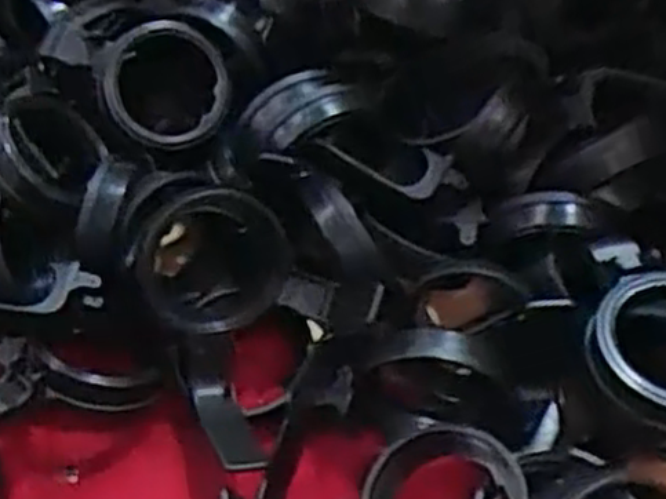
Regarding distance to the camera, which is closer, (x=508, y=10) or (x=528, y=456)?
(x=528, y=456)

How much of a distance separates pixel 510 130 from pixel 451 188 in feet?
0.14

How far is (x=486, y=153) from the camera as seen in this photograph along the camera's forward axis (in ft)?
1.73

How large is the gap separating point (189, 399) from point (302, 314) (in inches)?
2.75

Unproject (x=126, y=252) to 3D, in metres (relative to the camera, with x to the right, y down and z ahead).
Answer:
(-0.108, 0.002, 0.518)

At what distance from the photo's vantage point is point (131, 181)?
0.50 meters

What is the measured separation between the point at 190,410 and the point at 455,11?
0.24 meters

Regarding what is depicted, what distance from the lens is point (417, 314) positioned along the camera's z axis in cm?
51.7

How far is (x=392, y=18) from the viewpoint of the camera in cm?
51.8

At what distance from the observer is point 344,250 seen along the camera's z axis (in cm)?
50.6

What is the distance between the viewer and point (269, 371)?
51.4cm

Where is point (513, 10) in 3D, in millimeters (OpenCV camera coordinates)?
(91, -122, 521)

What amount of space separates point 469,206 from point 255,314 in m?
0.12

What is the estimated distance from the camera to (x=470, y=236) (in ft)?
1.71

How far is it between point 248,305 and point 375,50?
0.15 meters

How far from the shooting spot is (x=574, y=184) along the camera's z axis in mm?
488

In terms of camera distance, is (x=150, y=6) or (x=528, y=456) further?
(x=150, y=6)

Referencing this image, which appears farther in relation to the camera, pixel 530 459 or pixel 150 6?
pixel 150 6

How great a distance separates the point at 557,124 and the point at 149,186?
0.21 m

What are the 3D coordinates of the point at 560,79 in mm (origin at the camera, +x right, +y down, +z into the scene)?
(115, -87, 523)

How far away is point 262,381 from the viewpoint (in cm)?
51.5
